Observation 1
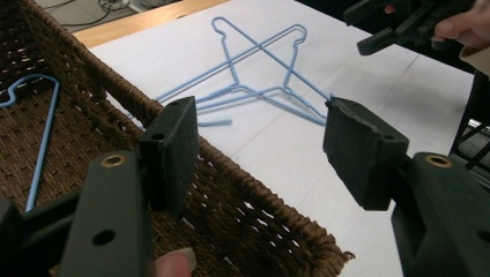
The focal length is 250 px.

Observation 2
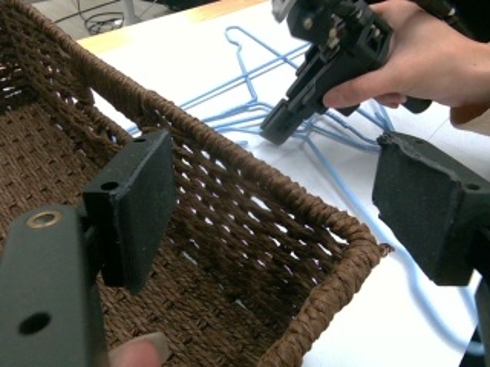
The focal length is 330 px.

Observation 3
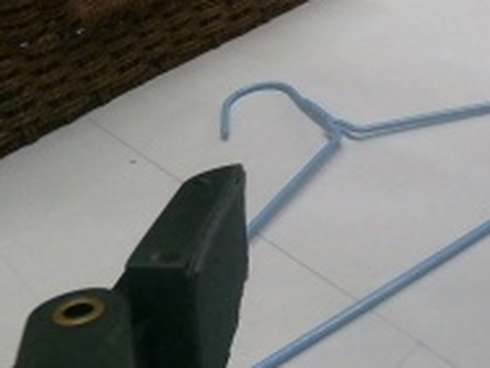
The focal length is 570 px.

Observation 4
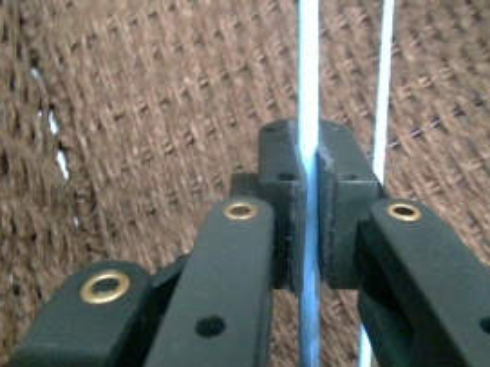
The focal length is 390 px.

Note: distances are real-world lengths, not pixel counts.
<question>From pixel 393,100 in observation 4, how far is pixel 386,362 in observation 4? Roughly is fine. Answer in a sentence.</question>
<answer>The estimated distance from pixel 386,362 in observation 4 to pixel 393,100 in observation 4 is 149 millimetres.</answer>
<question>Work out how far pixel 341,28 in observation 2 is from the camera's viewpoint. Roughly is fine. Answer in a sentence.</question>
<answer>The depth at pixel 341,28 in observation 2 is 243 millimetres.</answer>
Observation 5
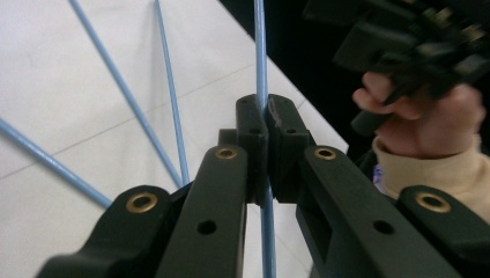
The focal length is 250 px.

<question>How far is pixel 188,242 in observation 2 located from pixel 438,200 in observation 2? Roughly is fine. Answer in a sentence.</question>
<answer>Pixel 438,200 in observation 2 lies at a distance from pixel 188,242 in observation 2 of about 185 millimetres.</answer>
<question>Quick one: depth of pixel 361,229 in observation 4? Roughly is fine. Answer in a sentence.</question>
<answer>The photo places pixel 361,229 in observation 4 at a depth of 84 millimetres.</answer>
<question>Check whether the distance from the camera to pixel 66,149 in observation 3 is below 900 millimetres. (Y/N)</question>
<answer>Y</answer>
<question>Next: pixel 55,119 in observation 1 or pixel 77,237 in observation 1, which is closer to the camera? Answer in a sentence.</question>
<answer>Comparing how far pixel 55,119 in observation 1 and pixel 77,237 in observation 1 are from the camera, the nearer is pixel 77,237 in observation 1.</answer>
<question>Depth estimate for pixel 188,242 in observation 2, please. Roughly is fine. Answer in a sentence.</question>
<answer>Pixel 188,242 in observation 2 is at a depth of 240 millimetres.</answer>
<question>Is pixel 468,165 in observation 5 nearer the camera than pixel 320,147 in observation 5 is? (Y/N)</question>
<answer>N</answer>
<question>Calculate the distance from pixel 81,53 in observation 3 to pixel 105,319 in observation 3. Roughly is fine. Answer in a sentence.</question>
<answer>As the crow flies, pixel 81,53 in observation 3 to pixel 105,319 in observation 3 is 350 millimetres.</answer>
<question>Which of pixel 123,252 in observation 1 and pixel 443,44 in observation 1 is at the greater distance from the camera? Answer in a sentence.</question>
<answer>Seen from the camera, of pixel 123,252 in observation 1 and pixel 443,44 in observation 1 the further one is pixel 443,44 in observation 1.</answer>
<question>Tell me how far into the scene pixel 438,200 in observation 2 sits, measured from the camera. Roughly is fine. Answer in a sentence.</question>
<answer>Pixel 438,200 in observation 2 is at a depth of 82 millimetres.</answer>
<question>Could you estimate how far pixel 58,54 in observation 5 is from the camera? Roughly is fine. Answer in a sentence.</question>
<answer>The camera sees pixel 58,54 in observation 5 at a depth of 184 millimetres.</answer>
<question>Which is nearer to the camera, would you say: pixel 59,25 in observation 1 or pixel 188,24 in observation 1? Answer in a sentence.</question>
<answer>Of the two, pixel 59,25 in observation 1 and pixel 188,24 in observation 1, the one nearest the camera is pixel 59,25 in observation 1.</answer>
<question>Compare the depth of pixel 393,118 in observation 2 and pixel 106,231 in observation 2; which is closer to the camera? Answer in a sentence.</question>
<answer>Between pixel 393,118 in observation 2 and pixel 106,231 in observation 2, the lens is nearest to pixel 106,231 in observation 2.</answer>
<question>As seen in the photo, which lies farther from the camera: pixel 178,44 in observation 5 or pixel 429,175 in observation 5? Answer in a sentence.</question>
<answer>Looking at pixel 178,44 in observation 5 and pixel 429,175 in observation 5, the one further back is pixel 178,44 in observation 5.</answer>
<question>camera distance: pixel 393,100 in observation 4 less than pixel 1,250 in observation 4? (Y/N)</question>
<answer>N</answer>
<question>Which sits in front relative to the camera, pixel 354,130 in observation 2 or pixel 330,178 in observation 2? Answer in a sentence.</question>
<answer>Looking at pixel 354,130 in observation 2 and pixel 330,178 in observation 2, what sits nearer the lens is pixel 330,178 in observation 2.</answer>
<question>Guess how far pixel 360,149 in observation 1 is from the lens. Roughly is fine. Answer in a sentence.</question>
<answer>The camera is separated from pixel 360,149 in observation 1 by 87 millimetres.</answer>
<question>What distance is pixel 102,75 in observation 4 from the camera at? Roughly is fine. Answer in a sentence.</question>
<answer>Relative to the camera, pixel 102,75 in observation 4 sits at a depth of 205 millimetres.</answer>
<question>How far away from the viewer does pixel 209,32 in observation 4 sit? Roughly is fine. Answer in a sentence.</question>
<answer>Pixel 209,32 in observation 4 lies at roughly 209 millimetres from the camera.</answer>
